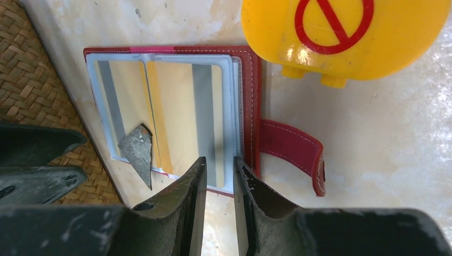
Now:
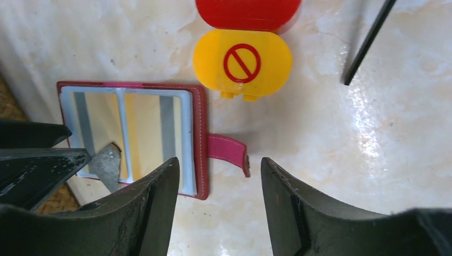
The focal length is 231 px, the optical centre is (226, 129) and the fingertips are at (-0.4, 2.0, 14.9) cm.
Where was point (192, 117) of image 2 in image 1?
[240, 95]
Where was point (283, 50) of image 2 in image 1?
out of view
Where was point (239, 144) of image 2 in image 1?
[312, 142]
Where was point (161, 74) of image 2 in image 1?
[198, 32]
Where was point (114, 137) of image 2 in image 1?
[144, 117]
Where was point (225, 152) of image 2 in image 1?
[287, 148]
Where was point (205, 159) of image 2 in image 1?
[257, 154]
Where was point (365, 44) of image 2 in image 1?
out of view
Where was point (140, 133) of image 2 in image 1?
[171, 114]
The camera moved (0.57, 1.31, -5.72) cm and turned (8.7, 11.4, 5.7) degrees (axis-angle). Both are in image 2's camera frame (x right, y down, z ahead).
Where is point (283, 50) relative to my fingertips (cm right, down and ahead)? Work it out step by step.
Same point in image 1: out of view, so can't triangulate
Depth ~ 13.4 cm
Right of the camera = (x - centre x) * depth / focal length = (283 - 226) * 13.4 / 231 = 3.3 cm
Down from the camera = (y - centre y) * depth / focal length = (50 - 129) * 13.4 / 231 = -4.6 cm
Offset = (right, down, depth) - fingertips = (3.3, -4.6, 13.4) - (-0.4, 2.0, 14.9) = (3.7, -6.6, -1.5) cm
Would closing now pinch that exact spot? no
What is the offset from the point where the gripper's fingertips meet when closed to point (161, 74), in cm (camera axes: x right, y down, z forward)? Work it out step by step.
Same point in image 1: (198, 32)
Lens distortion: small
Corrected for the turn = (198, 32) rotated by (-8.7, -11.4, -5.7) degrees = (144, 73)
Parallax in x = 144 - 161 = -17 px
Pixels from centre = 144 - 226 = -82 px
Depth = (focal length * move right - pixels from centre * move ahead) / parallax = (231 * 0.57 - (-82) * (-5.72)) / (-17) = (131.67 - 469.04) / (-17) = -337.37 / (-17) = 19.8 cm
Right of the camera = (x - centre x) * depth / focal length = (161 - 226) * 19.8 / 231 = -5.6 cm
Down from the camera = (y - centre y) * depth / focal length = (74 - 129) * 19.8 / 231 = -4.7 cm
Offset = (right, down, depth) - fingertips = (-5.6, -4.7, 19.8) - (-0.4, 2.0, 14.9) = (-5.2, -6.7, 4.9) cm
Would closing now pinch that exact spot? no
